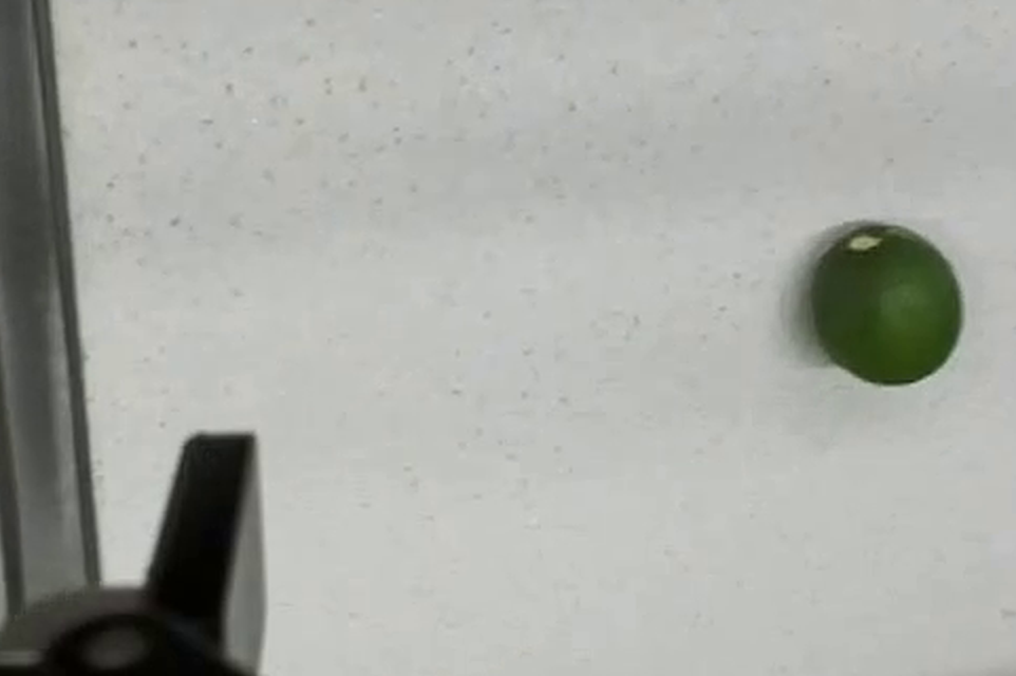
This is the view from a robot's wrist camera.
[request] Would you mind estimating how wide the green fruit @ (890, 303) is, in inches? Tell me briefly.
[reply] The estimated width of the green fruit @ (890, 303) is 2.4 inches.
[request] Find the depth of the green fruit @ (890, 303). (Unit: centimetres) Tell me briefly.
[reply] The green fruit @ (890, 303) is at a depth of 59.4 centimetres.
